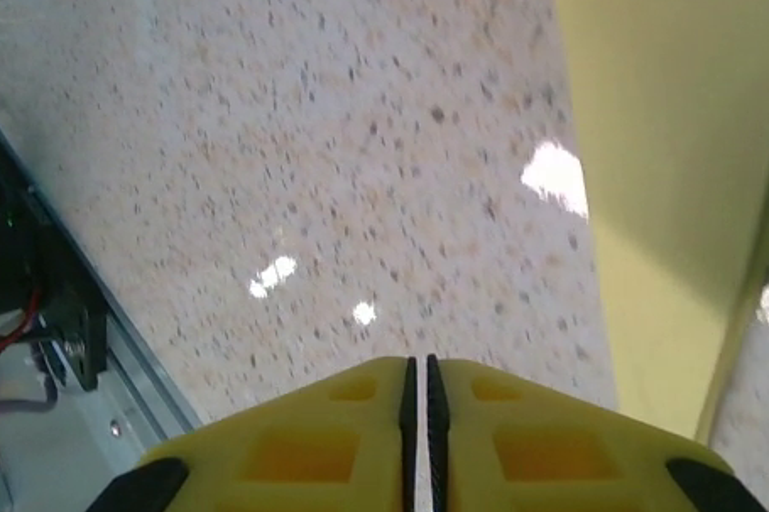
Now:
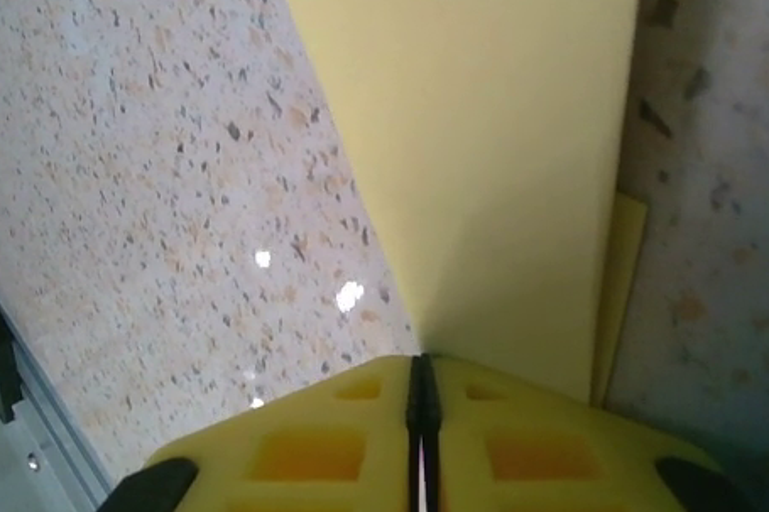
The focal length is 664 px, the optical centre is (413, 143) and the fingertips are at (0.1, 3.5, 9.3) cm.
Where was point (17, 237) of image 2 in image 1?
[144, 213]
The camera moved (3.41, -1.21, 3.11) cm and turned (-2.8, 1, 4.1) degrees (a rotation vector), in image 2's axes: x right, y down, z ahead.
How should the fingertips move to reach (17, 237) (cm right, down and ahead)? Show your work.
Match in image 1: (144, 213)
Lens distortion: small
Corrected for the turn = (144, 213) rotated by (2.8, -1, -4.1) degrees = (136, 200)
Disparity in x = 136 - 17 = 119 px
Pixels from centre = 136 - 413 = -277 px
Depth = (focal length * move right - pixels from centre * move ahead) / disparity = (664 * 3.41 - (-277) * 3.11) / 119 = (2264.24 - (-861.47)) / 119 = 3125.71 / 119 = 26.3 cm
Right of the camera ~ -15.9 cm
Down from the camera ~ 3.7 cm
Offset = (right, down, depth) - fingertips = (-15.9, 3.7, 26.3) - (0.1, 3.5, 9.3) = (-16.0, 0.2, 17.0) cm
Would closing now pinch that exact spot? no
